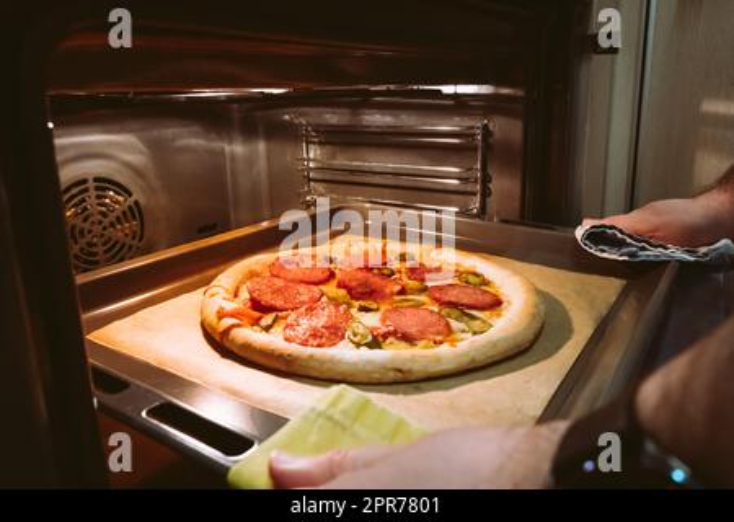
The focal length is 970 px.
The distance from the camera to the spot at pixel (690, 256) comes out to 90.3 cm.
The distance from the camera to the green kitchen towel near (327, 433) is 62.8 cm.
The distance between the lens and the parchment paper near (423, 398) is 75.2 cm.
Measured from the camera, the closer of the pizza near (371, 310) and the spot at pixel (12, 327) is the spot at pixel (12, 327).
